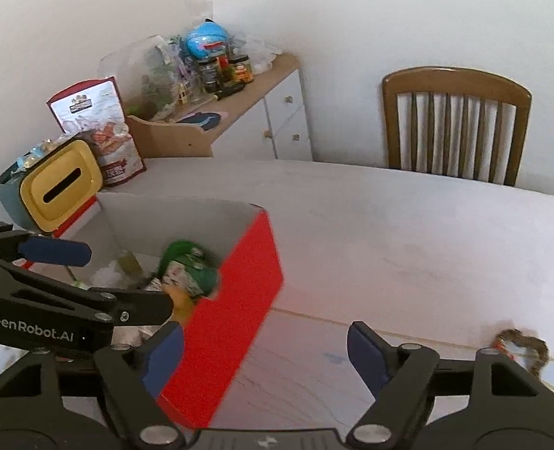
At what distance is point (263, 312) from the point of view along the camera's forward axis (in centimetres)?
37.3

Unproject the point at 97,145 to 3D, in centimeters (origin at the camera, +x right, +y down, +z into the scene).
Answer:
(-35.2, -16.0, 64.6)

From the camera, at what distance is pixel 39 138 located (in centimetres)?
67.8

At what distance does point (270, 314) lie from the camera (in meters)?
0.383

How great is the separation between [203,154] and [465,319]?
0.581 meters

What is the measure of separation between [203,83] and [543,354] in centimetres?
100.4

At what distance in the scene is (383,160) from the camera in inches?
48.51

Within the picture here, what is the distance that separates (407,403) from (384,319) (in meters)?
0.303

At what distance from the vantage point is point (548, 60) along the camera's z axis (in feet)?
2.513

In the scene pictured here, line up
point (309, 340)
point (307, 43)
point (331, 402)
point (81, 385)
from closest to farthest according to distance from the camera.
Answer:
1. point (81, 385)
2. point (331, 402)
3. point (309, 340)
4. point (307, 43)

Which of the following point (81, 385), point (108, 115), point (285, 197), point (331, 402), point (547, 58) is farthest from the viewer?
point (547, 58)

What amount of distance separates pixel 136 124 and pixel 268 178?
35.5cm

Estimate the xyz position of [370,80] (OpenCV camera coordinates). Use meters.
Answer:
(0.298, -0.461, 1.067)

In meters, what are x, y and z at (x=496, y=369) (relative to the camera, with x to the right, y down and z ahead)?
(0.056, 0.036, 0.074)

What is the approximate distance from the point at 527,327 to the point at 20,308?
405 millimetres

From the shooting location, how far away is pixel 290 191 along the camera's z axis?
559mm

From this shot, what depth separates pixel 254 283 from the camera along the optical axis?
35.0 centimetres

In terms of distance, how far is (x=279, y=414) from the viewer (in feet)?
0.955

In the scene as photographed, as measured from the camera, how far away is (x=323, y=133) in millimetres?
1257

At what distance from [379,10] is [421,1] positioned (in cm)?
13.2

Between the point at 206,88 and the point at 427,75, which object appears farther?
the point at 206,88

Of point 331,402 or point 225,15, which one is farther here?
point 225,15
